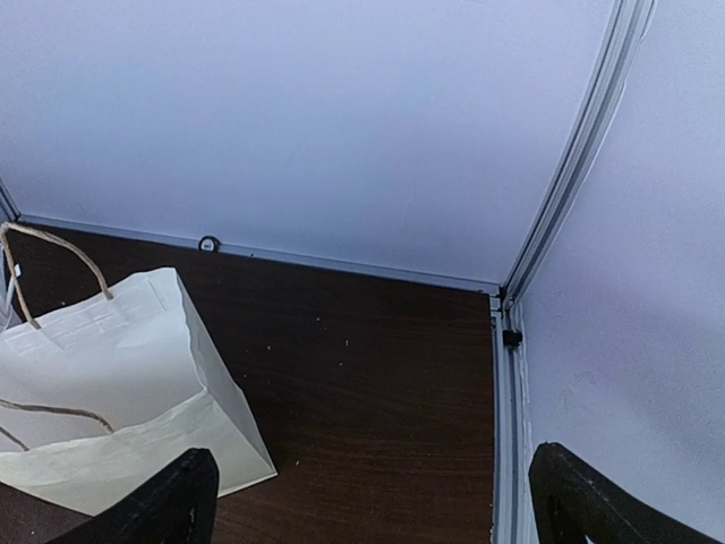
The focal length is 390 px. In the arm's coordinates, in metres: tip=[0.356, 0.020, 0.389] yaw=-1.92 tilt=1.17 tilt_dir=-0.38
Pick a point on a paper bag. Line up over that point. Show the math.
Paper bag: at (117, 384)
Going straight down, the gripper lands at: (351, 542)
Error right in the picture ≈ -0.259 m
Error up in the picture ≈ 0.121 m
Picture right, in the arm's axes = (cos(yaw), sin(yaw)) = (cos(-1.92), sin(-1.92)) = (-0.342, -0.940)
Picture up, in the arm's axes = (-sin(yaw), cos(yaw)) = (0.940, -0.342)
Move = error right × picture right + error up × picture up = -0.259 × (-0.342, -0.940) + 0.121 × (0.940, -0.342) = (0.202, 0.202) m
Target = tip + move = (0.356, 0.020) + (0.202, 0.202) = (0.558, 0.222) m
Length of the move = √(0.202² + 0.202²) = 0.286 m
Lined up before the move (within 0.02 m)? 0.286 ≥ 0.02, so no
